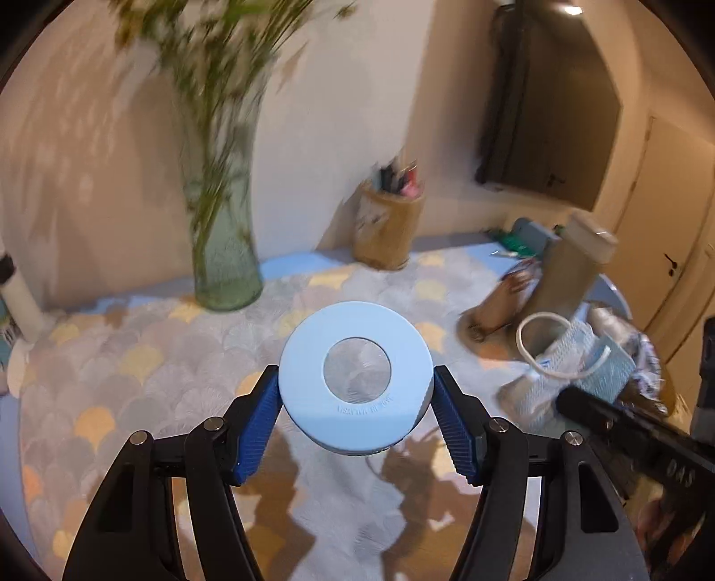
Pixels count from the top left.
distance camera the worktop at 148,358
A rough figure will do. Write numbers in words. Twenty-three centimetres.
Determine the distance from the spot at pixel 251,119 to the vase at 224,273. A rough figure will do. Write numbers in words. Eighteen centimetres.
The spot at pixel 392,435 and the spot at pixel 428,221: distance? A rough figure will do. Write numbers in words. Fifty centimetres.
Which is more close to camera, the spot at pixel 251,119 or the vase at 224,273? The spot at pixel 251,119.
If you measured from the camera, how much farther would the spot at pixel 262,191 be than the spot at pixel 189,142? A rough figure will do. Write numbers in words. Fourteen centimetres.
Which is nearer to us in this shot, the spot at pixel 428,221 or the spot at pixel 392,435? The spot at pixel 392,435.
Distance from the worktop at 148,358 to the spot at pixel 342,83? A rough figure will do. Write numbers in words. Forty centimetres.
Is it more than 14 centimetres from the camera to the spot at pixel 342,83? Yes.
